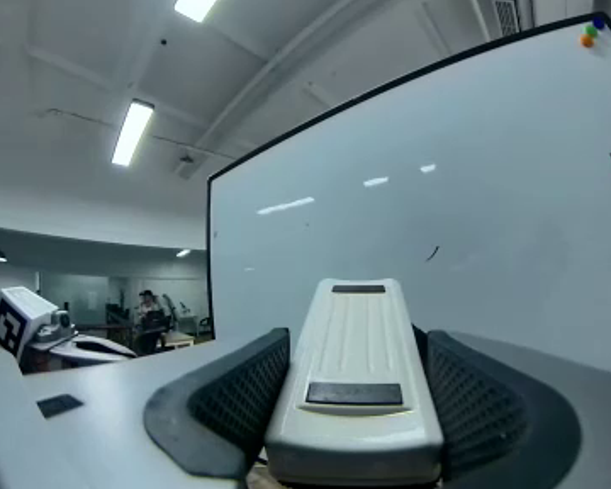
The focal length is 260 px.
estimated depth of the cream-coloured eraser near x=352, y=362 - 95 millimetres
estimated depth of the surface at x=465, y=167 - 387 millimetres
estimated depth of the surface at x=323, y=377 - 90 millimetres
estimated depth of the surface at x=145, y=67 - 2375 millimetres
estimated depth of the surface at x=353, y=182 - 534 millimetres
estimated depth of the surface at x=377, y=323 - 106 millimetres
